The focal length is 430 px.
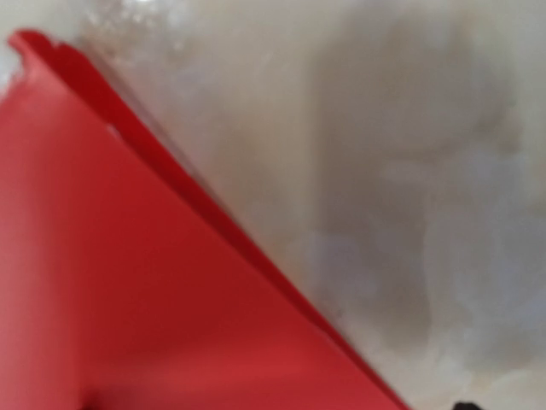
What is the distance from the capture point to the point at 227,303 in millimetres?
95

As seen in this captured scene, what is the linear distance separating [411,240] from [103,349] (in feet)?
0.250

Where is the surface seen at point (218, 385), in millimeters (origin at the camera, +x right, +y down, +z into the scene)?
(-12, 44, 101)

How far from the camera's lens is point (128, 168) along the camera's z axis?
0.084 metres

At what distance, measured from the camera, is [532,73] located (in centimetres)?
8.2

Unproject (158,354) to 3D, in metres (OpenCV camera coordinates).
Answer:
(-0.026, 0.035, 0.098)

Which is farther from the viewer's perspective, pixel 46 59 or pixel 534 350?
pixel 534 350

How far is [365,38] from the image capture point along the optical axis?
8.0cm

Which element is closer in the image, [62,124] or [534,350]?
[62,124]

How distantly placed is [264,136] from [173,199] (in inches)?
0.88

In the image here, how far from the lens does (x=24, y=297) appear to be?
0.092 m

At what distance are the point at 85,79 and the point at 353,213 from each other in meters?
0.062

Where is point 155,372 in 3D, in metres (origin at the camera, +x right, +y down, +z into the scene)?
(-0.027, 0.041, 0.100)

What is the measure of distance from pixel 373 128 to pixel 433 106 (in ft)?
0.044

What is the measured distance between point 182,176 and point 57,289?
1.53 inches

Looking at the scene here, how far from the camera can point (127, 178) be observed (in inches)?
3.33

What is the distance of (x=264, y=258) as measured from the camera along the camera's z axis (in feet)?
0.312

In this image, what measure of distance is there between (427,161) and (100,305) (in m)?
0.078

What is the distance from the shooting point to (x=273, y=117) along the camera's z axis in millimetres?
86

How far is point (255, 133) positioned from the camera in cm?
8.7
